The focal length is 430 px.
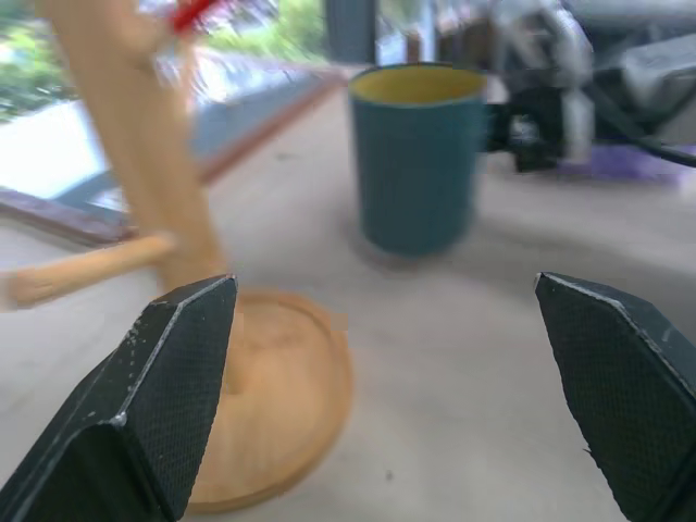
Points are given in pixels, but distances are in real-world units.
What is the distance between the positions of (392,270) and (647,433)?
0.23m

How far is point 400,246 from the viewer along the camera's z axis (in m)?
0.29

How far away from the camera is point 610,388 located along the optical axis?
0.240 feet

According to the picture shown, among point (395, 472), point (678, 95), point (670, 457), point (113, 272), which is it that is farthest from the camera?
point (678, 95)

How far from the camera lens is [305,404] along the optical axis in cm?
21.0

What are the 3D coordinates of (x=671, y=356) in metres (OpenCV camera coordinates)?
(0.048, 0.014, 0.062)

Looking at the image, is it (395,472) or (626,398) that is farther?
(395,472)

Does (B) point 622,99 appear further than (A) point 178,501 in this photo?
Yes

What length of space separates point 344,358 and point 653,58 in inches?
10.30

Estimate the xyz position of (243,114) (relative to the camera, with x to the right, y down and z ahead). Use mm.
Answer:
(-123, -173, 498)

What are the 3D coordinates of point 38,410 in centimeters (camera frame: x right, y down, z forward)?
(-15.9, 7.6, 21.7)

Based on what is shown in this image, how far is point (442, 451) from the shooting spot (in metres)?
0.20

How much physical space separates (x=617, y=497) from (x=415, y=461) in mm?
135

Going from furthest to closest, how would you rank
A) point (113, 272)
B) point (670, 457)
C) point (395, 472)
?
point (395, 472)
point (113, 272)
point (670, 457)

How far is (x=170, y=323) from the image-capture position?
70mm

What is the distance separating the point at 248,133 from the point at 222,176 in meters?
0.07

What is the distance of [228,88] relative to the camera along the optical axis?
0.56 m

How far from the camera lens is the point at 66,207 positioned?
356mm

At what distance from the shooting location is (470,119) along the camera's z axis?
9.16 inches

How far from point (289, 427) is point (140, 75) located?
15.8 cm

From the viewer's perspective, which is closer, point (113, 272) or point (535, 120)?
point (113, 272)

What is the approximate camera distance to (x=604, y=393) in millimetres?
75

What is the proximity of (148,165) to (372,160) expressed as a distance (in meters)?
0.15
